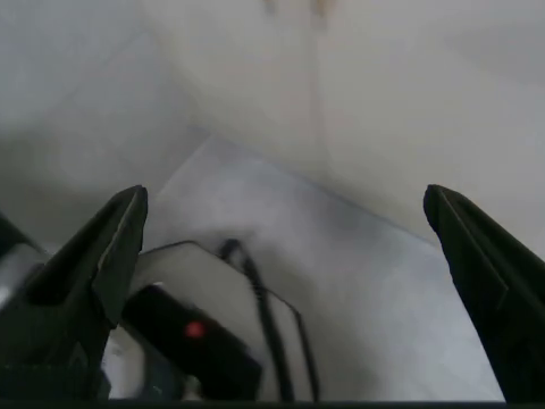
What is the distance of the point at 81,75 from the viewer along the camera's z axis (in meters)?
0.704

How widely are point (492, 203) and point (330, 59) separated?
11.84 inches

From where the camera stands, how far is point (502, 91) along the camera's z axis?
377mm

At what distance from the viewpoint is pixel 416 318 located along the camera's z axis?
30.11 inches

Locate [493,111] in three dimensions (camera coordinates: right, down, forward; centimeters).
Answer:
(23.6, -9.9, 40.4)

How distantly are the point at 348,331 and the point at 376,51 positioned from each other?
0.567 meters

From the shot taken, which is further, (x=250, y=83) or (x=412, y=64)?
(x=250, y=83)

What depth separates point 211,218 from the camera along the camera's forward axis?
0.987 m

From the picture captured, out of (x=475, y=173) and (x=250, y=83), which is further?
(x=250, y=83)

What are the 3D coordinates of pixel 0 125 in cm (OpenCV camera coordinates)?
(-48.8, -14.2, 65.2)

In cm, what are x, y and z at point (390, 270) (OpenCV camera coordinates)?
(25.5, 14.4, 81.6)

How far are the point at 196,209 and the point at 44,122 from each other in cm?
42.4

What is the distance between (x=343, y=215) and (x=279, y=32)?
0.489 m

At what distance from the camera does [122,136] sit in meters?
0.850

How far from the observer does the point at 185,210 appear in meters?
1.020

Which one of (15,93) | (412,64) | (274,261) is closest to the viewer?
(412,64)

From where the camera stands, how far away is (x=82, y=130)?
2.513ft

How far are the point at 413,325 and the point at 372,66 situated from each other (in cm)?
53.6

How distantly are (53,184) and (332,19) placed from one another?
0.666 metres

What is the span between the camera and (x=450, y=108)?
0.437 meters

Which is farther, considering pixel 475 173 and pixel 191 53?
pixel 191 53

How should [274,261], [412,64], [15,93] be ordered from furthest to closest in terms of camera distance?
[274,261]
[15,93]
[412,64]

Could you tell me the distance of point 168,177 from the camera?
1.035 metres
